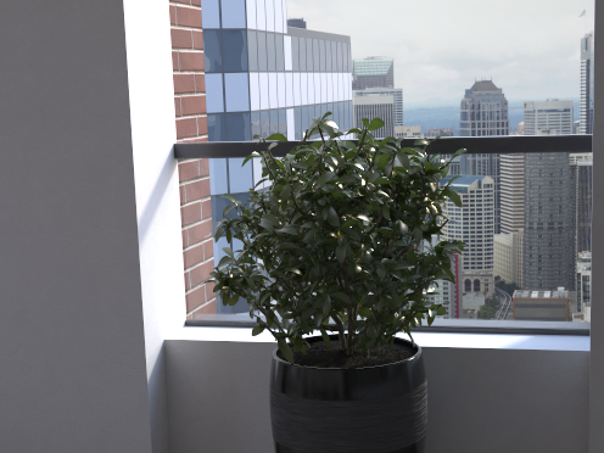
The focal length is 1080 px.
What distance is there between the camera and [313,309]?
9.01ft

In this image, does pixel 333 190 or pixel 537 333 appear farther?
pixel 537 333

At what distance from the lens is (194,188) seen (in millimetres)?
3510

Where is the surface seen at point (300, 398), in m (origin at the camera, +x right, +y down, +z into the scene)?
(0.00, 0.45, 2.82)

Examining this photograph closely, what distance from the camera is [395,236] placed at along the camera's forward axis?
273 centimetres

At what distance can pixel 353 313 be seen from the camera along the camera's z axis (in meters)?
3.01

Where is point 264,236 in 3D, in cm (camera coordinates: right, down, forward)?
(-9, 3, 264)

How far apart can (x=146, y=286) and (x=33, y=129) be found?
0.58 metres

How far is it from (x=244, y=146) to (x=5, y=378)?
3.44 ft

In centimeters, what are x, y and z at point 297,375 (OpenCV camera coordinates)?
(-1, 39, 283)

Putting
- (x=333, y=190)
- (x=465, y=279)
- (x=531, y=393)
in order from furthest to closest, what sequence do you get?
(x=465, y=279), (x=531, y=393), (x=333, y=190)

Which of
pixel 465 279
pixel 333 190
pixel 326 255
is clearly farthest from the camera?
pixel 465 279

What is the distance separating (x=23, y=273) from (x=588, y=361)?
1711 mm

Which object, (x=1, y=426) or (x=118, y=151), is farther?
(x=1, y=426)

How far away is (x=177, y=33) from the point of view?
11.6ft

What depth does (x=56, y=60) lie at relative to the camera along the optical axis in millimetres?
3196

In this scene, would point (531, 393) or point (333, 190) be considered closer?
point (333, 190)

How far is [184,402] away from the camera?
3.41 metres

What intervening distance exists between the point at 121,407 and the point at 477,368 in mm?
1092

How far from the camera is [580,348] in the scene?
122 inches

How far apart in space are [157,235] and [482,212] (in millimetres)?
1001

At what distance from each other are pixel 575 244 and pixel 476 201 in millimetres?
320

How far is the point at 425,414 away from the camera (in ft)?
9.64
